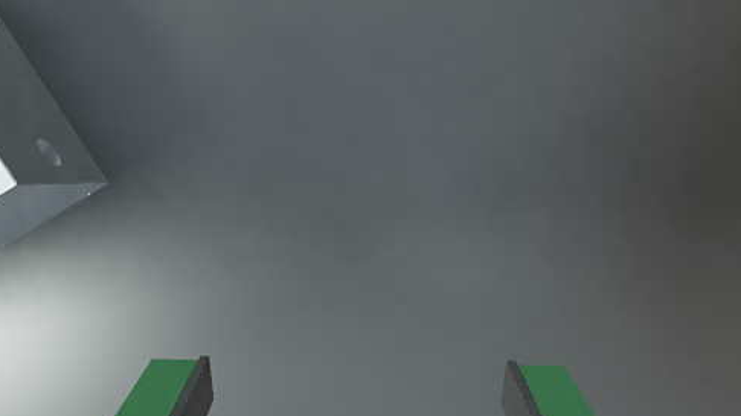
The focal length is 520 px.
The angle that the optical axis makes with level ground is 85 degrees.
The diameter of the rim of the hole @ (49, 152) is 1.1 centimetres.
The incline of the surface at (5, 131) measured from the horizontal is 90 degrees.
